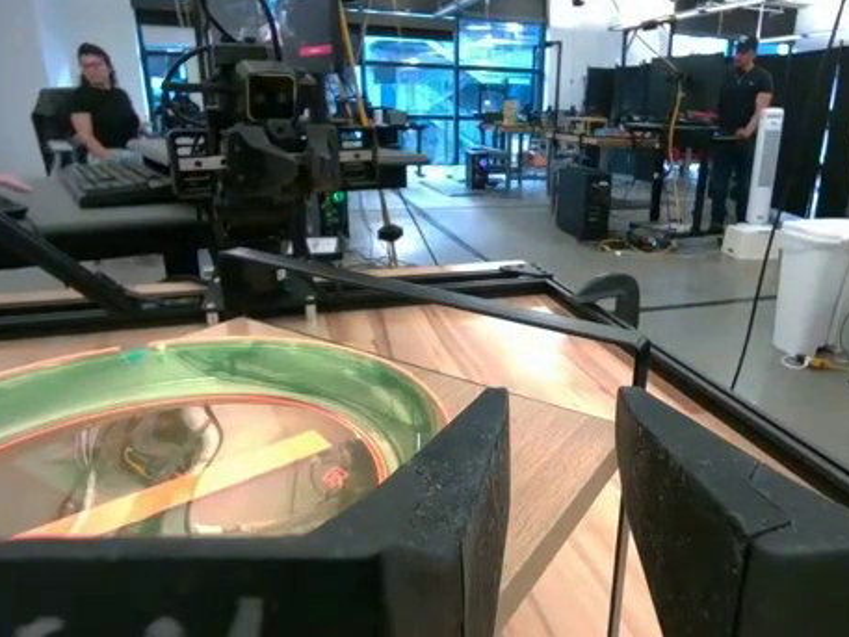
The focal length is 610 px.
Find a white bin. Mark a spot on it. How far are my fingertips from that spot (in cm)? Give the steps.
Where the fingertips would meet: at (570, 410), depth ≈ 10.9 cm
White bin: at (827, 246), depth ≈ 267.9 cm
Forward = object depth − fingertip depth = 267.9 − 10.9 = 257.0 cm
Right of the fingertips ≈ 140.2 cm
Down from the fingertips ≈ -29.4 cm
Distance = √(forward² + right² + down²) = √(257.0² + 140.2² + (-29.4)²) = 294.2 cm
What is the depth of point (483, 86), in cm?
576.8
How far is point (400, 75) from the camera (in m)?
5.666
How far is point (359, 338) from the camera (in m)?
0.656
